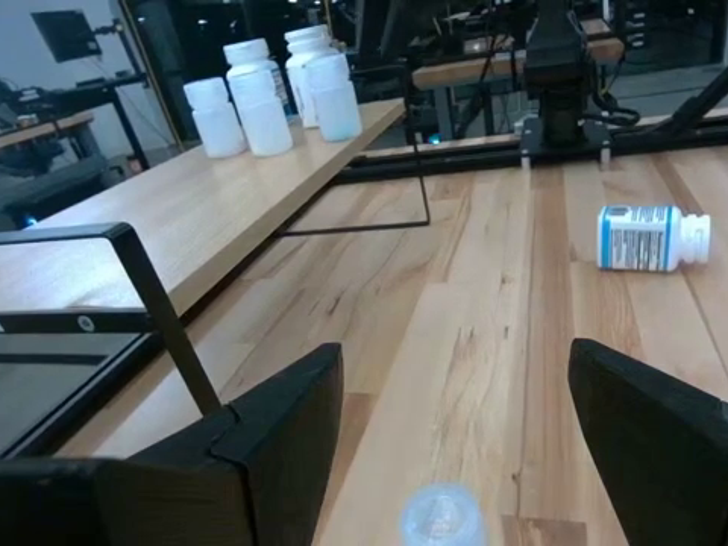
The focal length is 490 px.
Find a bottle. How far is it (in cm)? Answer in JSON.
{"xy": [652, 237], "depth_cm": 39.3}
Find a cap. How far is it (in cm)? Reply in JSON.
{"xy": [244, 52], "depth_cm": 38.2}
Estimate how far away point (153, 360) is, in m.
0.44
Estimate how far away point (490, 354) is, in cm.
35.9
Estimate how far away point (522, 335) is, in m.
0.37
